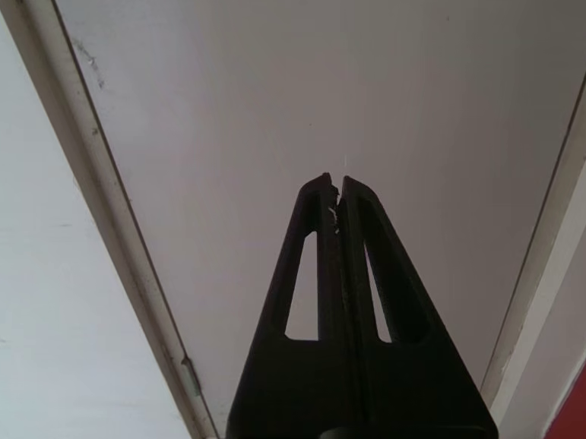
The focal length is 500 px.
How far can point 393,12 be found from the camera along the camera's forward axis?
0.46m

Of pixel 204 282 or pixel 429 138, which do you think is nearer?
pixel 429 138

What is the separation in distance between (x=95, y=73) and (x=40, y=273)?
0.30 meters

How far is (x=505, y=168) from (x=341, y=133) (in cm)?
20.4

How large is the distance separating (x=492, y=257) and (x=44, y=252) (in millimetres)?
589

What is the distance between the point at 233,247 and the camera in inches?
25.79

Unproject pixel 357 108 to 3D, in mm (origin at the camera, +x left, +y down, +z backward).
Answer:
(-71, -119, -523)

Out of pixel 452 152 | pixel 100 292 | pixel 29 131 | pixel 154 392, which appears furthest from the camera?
pixel 154 392

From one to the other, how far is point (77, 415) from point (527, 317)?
0.78 meters

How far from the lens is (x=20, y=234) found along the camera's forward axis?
0.60 m

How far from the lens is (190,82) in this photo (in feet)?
1.64

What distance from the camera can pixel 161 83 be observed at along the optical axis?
498 mm

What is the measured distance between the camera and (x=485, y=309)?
0.76 m

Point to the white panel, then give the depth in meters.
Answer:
(337, 48), 0.479 meters

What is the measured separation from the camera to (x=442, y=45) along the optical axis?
47.8 centimetres

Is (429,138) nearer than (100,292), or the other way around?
(429,138)

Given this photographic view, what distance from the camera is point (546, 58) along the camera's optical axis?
1.607 ft

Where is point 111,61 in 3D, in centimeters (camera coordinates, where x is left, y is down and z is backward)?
(17.6, -15.6, -48.3)
